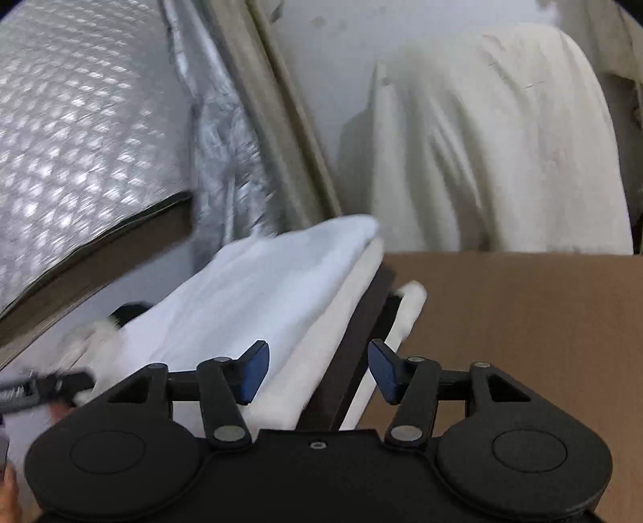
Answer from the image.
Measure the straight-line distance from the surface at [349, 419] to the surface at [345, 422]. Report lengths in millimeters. 8 mm
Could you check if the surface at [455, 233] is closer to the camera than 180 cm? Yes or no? yes
